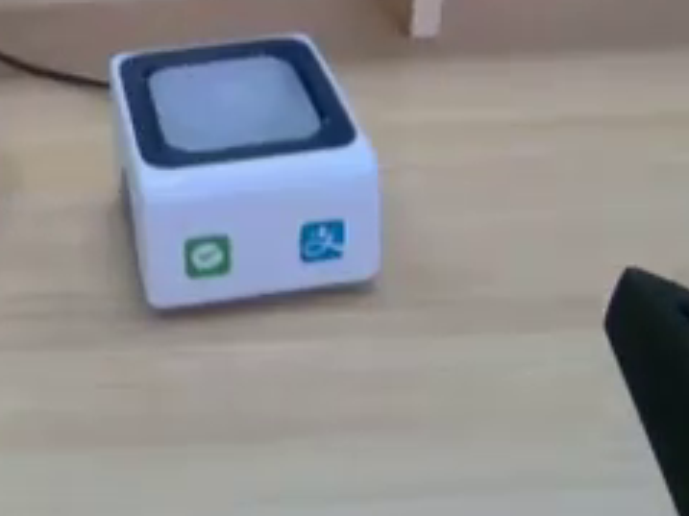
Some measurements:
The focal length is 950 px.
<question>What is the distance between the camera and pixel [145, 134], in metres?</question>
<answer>0.370 m</answer>
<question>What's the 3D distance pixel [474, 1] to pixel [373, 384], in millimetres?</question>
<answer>381 mm</answer>
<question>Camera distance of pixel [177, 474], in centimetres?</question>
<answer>31.1 cm</answer>
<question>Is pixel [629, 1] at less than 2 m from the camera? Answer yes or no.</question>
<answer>yes</answer>
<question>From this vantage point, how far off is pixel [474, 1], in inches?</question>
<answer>26.0 in</answer>
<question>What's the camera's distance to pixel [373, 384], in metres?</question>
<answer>0.354 m</answer>
